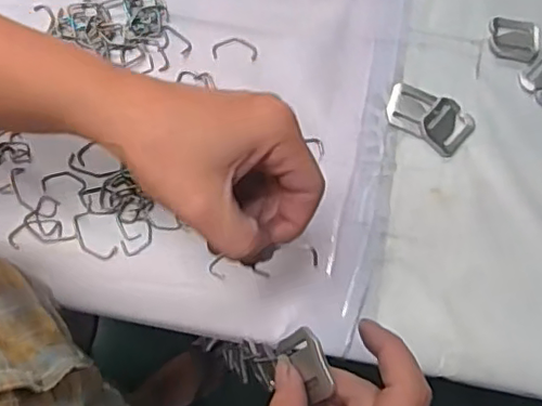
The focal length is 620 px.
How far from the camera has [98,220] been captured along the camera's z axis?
443 millimetres

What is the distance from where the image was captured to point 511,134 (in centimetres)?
48.6

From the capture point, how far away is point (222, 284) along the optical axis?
0.444 metres

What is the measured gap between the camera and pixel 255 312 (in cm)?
44.0

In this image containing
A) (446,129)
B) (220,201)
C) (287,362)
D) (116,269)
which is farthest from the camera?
(446,129)

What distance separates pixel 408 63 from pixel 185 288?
9.63 inches

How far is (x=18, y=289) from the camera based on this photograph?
0.371m

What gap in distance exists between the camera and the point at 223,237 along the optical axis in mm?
284

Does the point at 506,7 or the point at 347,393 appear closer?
the point at 347,393

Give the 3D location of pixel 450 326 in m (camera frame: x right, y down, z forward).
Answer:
(0.126, 0.087, 0.450)

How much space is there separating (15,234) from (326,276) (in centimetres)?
22.6

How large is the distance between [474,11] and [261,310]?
0.293 meters

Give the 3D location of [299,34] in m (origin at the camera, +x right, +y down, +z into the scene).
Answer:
(0.022, -0.132, 0.483)

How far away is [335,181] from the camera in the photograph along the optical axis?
1.528 ft

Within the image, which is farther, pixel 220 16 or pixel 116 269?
pixel 220 16

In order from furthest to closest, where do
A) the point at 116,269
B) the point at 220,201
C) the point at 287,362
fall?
the point at 116,269, the point at 287,362, the point at 220,201

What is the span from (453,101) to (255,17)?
166 millimetres

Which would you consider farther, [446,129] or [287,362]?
[446,129]

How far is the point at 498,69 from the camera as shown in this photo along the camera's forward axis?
0.496m

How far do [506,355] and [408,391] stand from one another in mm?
217

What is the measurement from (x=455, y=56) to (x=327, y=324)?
0.763 ft

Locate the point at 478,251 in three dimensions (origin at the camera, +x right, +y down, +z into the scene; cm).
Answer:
(15.0, 3.5, 46.2)

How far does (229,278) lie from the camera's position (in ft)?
1.453
